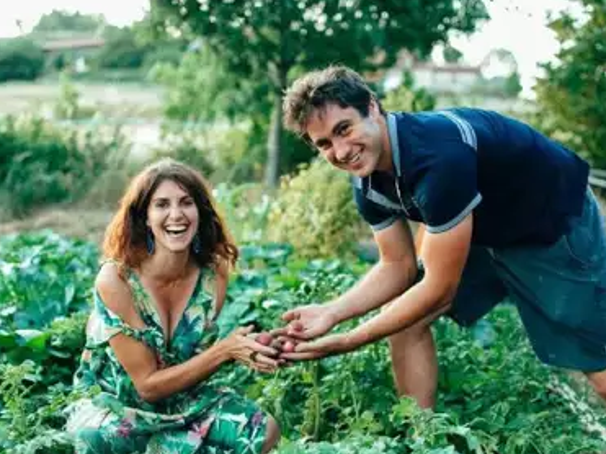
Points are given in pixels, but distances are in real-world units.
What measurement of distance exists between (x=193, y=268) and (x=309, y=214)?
4.20 metres

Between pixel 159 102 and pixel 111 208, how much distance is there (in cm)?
388

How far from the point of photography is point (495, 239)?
3525 mm

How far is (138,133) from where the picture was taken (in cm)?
1468

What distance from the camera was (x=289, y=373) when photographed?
4.00 metres

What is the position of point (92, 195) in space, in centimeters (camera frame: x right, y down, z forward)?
(-231, -35, 1254)

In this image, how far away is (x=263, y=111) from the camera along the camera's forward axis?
40.7 ft

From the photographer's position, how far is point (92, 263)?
6880 millimetres

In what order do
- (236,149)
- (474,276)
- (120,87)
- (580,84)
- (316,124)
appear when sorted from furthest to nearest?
(120,87) > (236,149) > (580,84) > (474,276) > (316,124)

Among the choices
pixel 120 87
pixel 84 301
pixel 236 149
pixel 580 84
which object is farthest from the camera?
pixel 120 87

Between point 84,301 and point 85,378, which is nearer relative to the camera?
point 85,378

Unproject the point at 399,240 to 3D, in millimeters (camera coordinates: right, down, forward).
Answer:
(317, 46, 3704)

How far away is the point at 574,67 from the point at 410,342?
7913 mm

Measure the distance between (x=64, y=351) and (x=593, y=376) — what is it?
2187 millimetres

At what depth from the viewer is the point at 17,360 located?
4514mm

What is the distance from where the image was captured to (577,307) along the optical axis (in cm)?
345

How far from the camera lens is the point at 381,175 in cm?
343

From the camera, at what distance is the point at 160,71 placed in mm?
15018

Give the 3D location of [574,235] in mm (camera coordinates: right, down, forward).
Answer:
(847, 28, 3499)

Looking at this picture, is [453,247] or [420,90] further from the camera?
[420,90]

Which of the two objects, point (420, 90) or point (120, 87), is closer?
point (420, 90)

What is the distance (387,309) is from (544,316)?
1.74 feet

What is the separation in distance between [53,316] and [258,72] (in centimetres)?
718
